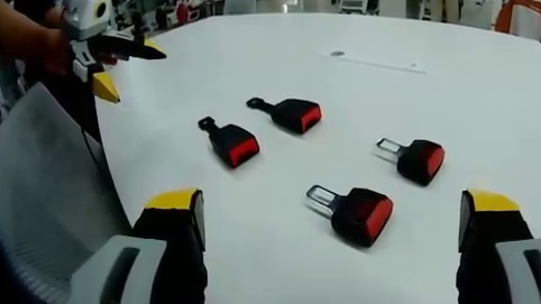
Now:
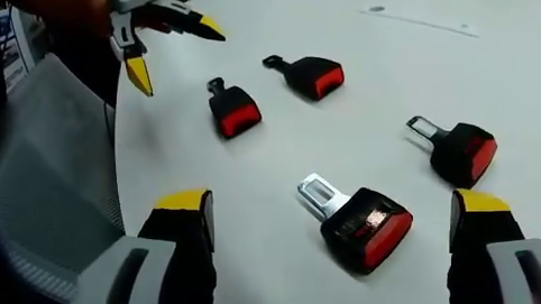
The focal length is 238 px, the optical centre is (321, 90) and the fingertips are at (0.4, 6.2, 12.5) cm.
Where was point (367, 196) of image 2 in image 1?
[359, 193]
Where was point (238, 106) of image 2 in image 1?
[240, 140]
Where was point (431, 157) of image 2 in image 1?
[397, 165]
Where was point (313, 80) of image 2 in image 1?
[299, 117]
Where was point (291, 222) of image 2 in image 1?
[304, 221]
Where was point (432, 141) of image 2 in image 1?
[397, 155]
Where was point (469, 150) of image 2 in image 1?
[424, 157]
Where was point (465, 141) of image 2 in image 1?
[420, 152]
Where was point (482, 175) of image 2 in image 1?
[436, 173]
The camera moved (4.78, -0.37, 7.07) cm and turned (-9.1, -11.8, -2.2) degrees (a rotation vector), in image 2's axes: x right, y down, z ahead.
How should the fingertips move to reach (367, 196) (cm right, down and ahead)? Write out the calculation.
Match in image 1: (359, 193)
Lens distortion: small
Without the rotation = (359, 193) rotated by (9.1, 11.8, 2.2) degrees = (405, 157)
Shift in y = 157 - 196 = -39 px
Pixels from centre = 157 - 90 = 67 px
Depth = (focal length × move down - pixels from centre × move ahead) / shift = (238 × (-0.37) - 67 × 7.07) / (-39) = (-88.06 - 473.69) / (-39) = -561.75 / (-39) = 14.4 cm
Right of the camera ≈ 3.0 cm
Down from the camera ≈ 7.1 cm
From the fingertips = (right, down, depth) - fingertips = (3.0, 7.1, 14.4) - (0.4, 6.2, 12.5) = (2.6, 0.9, 1.9) cm
Is that point where the fingertips would close? no
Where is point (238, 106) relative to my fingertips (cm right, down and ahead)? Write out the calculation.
Match in image 1: (240, 140)
Lens distortion: small
Without the rotation = (240, 140) rotated by (9.1, 11.8, 2.2) degrees = (292, 98)
Shift in x = 292 - 238 = 54 px
Pixels from centre = 292 - 321 = -29 px
Depth = (focal length × move right - pixels from centre × move ahead) / shift = (238 × 4.78 - (-29) × 7.07) / 54 = (1137.64 - (-205.03)) / 54 = 1342.67 / 54 = 24.9 cm
Right of the camera ≈ -9.0 cm
Down from the camera ≈ 1.7 cm
From the fingertips = (right, down, depth) - fingertips = (-9.0, 1.7, 24.9) - (0.4, 6.2, 12.5) = (-9.4, -4.5, 12.4) cm
Is that point where the fingertips would close? no
